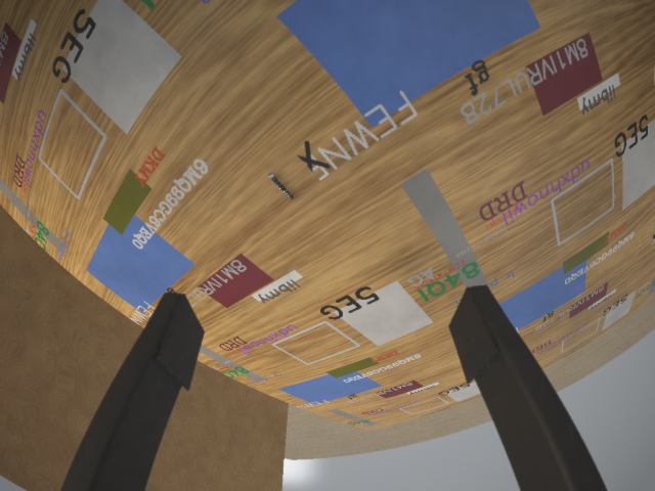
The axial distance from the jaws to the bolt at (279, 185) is 3.4 inches.
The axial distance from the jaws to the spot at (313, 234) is 3.6 inches.
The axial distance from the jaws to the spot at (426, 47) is 3.4 inches.
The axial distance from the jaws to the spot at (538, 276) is 3.3 inches.
